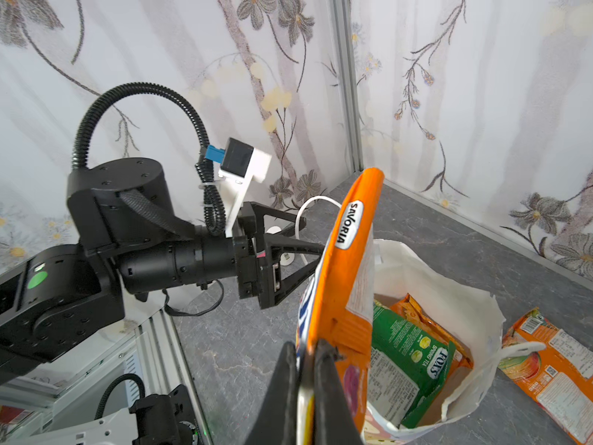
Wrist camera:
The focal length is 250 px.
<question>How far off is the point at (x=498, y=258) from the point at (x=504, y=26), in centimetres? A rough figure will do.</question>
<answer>42 cm</answer>
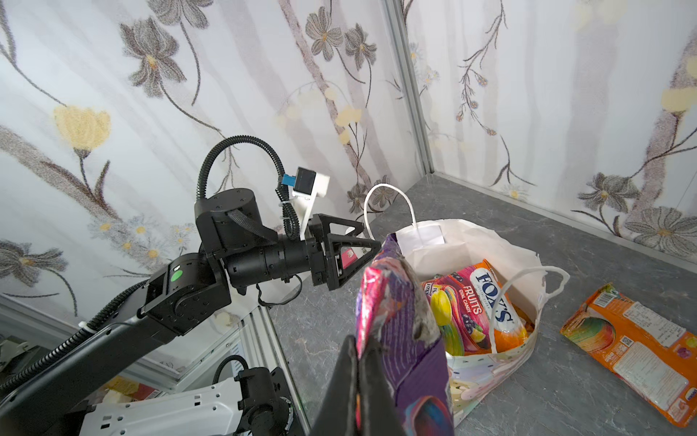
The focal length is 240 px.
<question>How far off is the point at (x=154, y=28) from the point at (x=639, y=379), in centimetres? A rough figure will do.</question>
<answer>96 cm</answer>
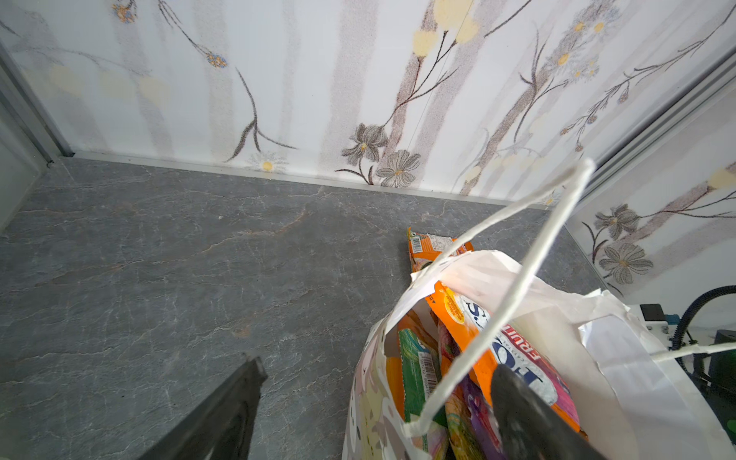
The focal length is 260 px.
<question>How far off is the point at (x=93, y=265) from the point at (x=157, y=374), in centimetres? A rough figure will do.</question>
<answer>16 cm</answer>
